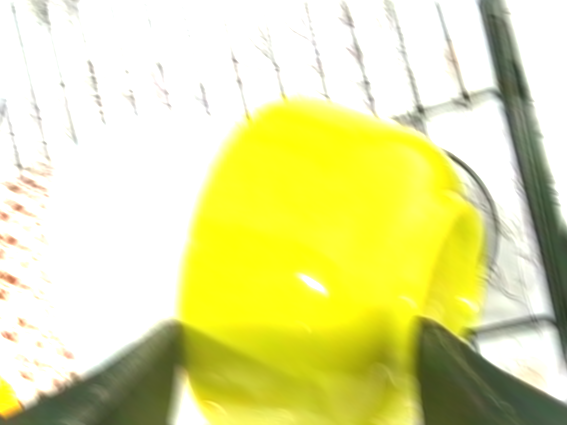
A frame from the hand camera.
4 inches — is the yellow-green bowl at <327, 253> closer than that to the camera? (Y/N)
N.
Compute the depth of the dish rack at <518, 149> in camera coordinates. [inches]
7.1 inches.
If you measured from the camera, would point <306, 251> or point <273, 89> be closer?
Point <306, 251>.
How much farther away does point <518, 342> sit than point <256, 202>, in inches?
3.8 inches.
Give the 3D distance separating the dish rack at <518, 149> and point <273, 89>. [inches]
5.0 inches.
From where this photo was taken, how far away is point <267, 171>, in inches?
5.8 inches.
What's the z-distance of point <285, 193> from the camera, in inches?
5.6 inches.
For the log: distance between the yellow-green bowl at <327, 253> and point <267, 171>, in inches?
1.0 inches.
